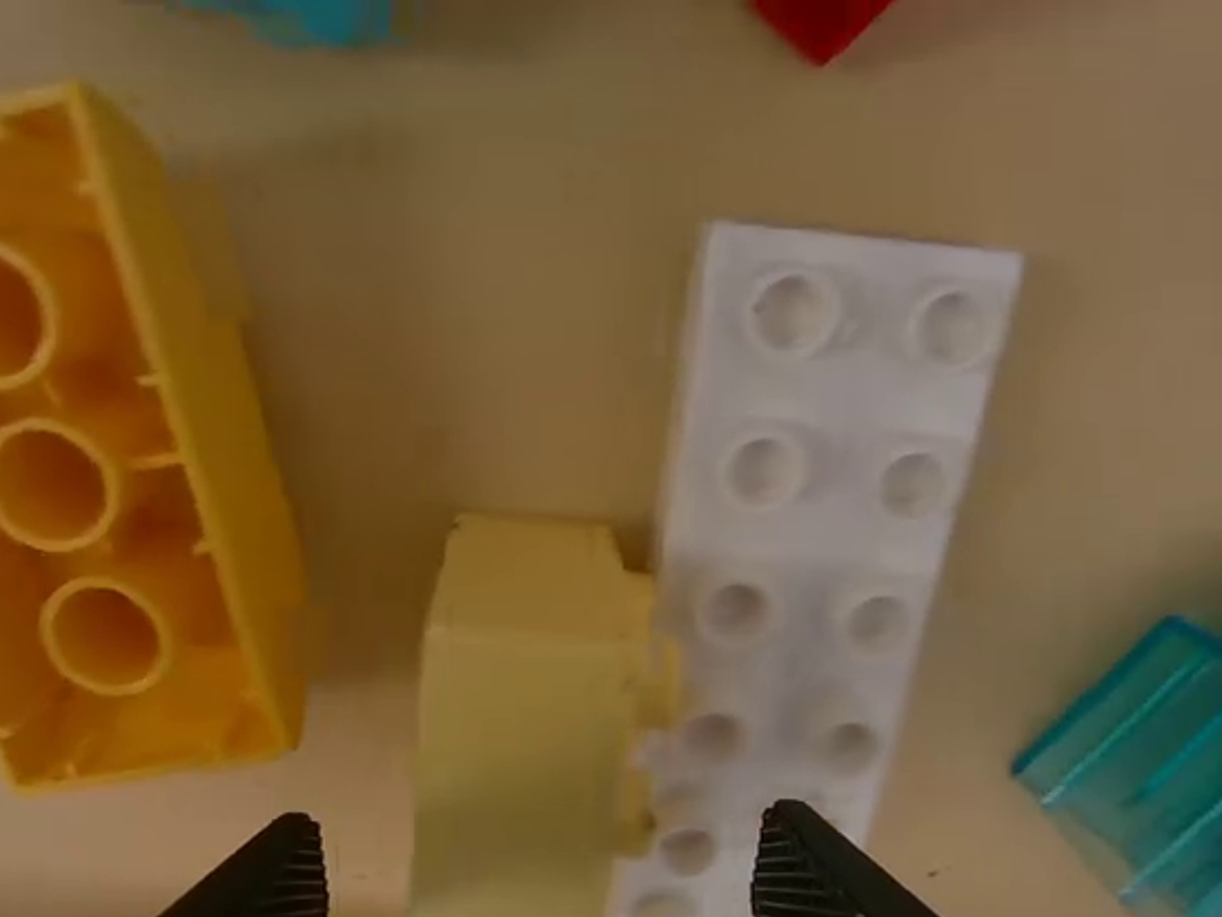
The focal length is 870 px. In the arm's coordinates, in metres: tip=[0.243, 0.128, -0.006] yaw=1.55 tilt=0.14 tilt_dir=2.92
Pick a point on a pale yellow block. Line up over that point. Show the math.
Pale yellow block: at (517, 757)
Going straight down, the gripper lands at: (544, 857)
Offset right in the image ≈ -0.003 m
Offset up in the image ≈ 0.016 m
Image right, in the arm's axes = (cos(yaw), sin(yaw)) = (cos(1.55), sin(1.55)) = (0.021, 1.000)
Image up, in the arm's axes = (-sin(yaw), cos(yaw)) = (-1.000, 0.021)
Move = offset right · image right + offset up · image up = -0.003 · (0.021, 1.000) + 0.016 · (-1.000, 0.021) = (-0.016, -0.003) m
New position = tip + move = (0.243, 0.128) + (-0.016, -0.003) = (0.227, 0.125) m
Length of the move = √((-0.016)² + (-0.003)²) = 0.016 m
Lined up before moving (within 0.02 m)? 0.016 < 0.02, so yes
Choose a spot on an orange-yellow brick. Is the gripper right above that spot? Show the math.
Orange-yellow brick: at (232, 479)
Going straight down, the gripper lands at: (544, 857)
Offset right in the image ≈ -0.032 m
Offset up in the image ≈ 0.040 m
Image right, in the arm's axes = (cos(yaw), sin(yaw)) = (cos(1.55), sin(1.55)) = (0.021, 1.000)
Image up, in the arm's axes = (-sin(yaw), cos(yaw)) = (-1.000, 0.021)
Move = offset right · image right + offset up · image up = -0.032 · (0.021, 1.000) + 0.040 · (-1.000, 0.021) = (-0.041, -0.031) m
New position = tip + move = (0.243, 0.128) + (-0.041, -0.031) = (0.202, 0.097) m
Length of the move = √((-0.041)² + (-0.031)²) = 0.051 m
Lined up (within 0.02 m)? 0.051 ≥ 0.02, so no
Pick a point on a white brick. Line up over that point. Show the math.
White brick: at (822, 448)
Going straight down, the gripper lands at: (544, 857)
Offset right in the image ≈ 0.032 m
Offset up in the image ≈ 0.041 m
Image right, in the arm's axes = (cos(yaw), sin(yaw)) = (cos(1.55), sin(1.55)) = (0.021, 1.000)
Image up, in the arm's axes = (-sin(yaw), cos(yaw)) = (-1.000, 0.021)
Move = offset right · image right + offset up · image up = 0.032 · (0.021, 1.000) + 0.041 · (-1.000, 0.021) = (-0.040, 0.033) m
New position = tip + move = (0.243, 0.128) + (-0.040, 0.033) = (0.203, 0.161) m
Length of the move = √((-0.040)² + 0.033²) = 0.052 m
Lined up before moving (within 0.02 m)? 0.052 ≥ 0.02, so no
